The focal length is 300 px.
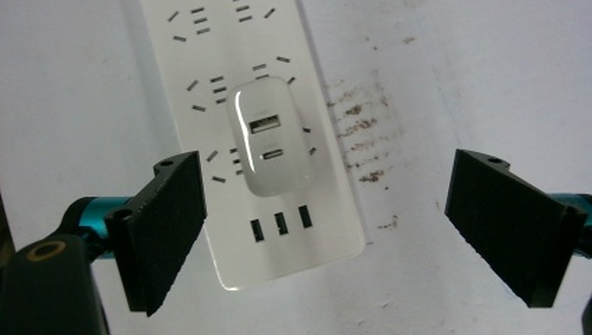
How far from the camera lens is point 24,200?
0.651 ft

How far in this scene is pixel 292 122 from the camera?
0.17 m

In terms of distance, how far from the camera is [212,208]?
0.17 meters

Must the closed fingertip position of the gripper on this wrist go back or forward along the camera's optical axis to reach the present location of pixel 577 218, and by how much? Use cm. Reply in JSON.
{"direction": "back", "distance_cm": 4.7}

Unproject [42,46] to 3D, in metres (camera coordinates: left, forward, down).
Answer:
(0.168, 0.201, -0.081)

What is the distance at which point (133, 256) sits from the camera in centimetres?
6.8

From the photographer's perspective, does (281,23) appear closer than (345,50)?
Yes

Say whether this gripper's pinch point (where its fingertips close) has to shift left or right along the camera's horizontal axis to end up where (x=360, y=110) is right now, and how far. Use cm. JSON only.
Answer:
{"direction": "right", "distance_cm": 3.5}

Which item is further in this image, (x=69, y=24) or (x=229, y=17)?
(x=69, y=24)

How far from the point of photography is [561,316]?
0.20m

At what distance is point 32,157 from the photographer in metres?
0.20

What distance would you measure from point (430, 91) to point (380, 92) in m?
0.03

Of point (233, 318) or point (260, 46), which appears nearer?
point (260, 46)

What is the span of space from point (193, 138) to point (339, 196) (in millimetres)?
89

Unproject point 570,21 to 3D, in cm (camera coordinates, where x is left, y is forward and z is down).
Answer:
(-18.5, 20.3, -9.8)

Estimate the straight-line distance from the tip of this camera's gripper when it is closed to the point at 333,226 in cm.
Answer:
6.3

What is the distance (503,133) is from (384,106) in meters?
0.08

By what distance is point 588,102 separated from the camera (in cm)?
20.1

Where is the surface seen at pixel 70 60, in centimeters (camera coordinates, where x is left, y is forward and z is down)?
(15.0, 20.1, -7.2)

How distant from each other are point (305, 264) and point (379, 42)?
15.0 centimetres

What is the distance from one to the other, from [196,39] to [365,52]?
107 mm

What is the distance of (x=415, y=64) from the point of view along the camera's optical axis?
0.20 metres

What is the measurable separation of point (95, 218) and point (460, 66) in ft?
0.72

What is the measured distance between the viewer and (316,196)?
0.559 ft

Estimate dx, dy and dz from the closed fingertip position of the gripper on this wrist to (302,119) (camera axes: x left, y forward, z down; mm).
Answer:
(5, 59, -36)
